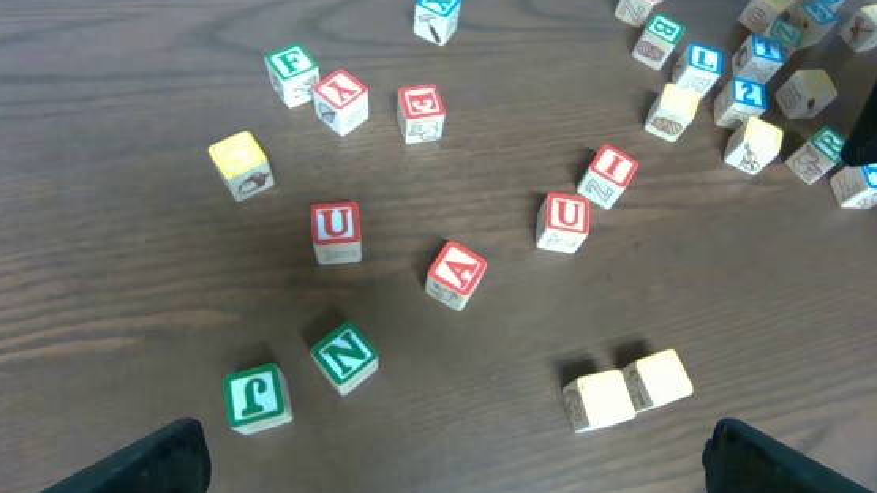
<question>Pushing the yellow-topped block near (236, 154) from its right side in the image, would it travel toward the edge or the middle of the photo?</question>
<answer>The edge.</answer>
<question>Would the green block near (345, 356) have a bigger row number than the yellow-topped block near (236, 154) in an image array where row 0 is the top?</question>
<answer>Yes.</answer>
